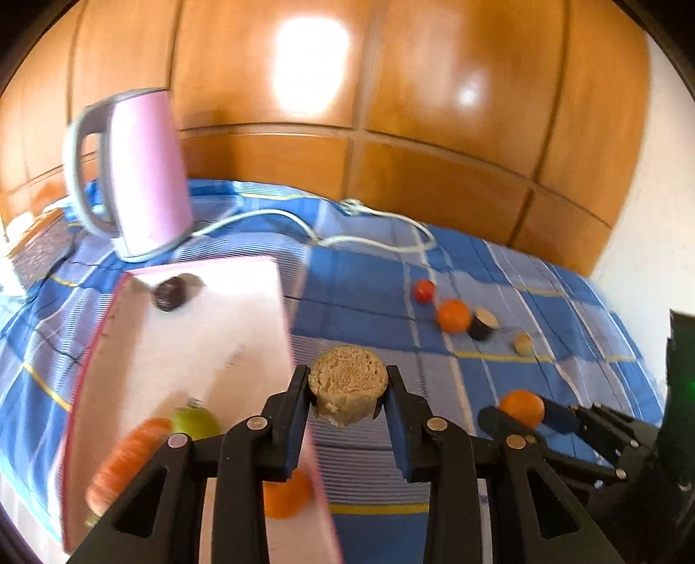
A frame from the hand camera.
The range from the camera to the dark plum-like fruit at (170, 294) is 22.9 cm.
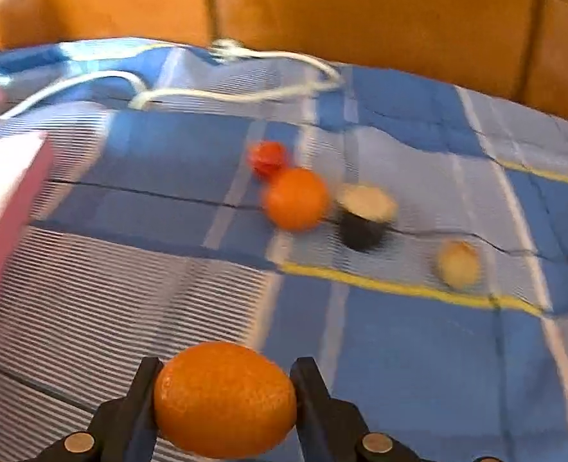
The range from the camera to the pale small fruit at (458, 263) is 20.4 cm.
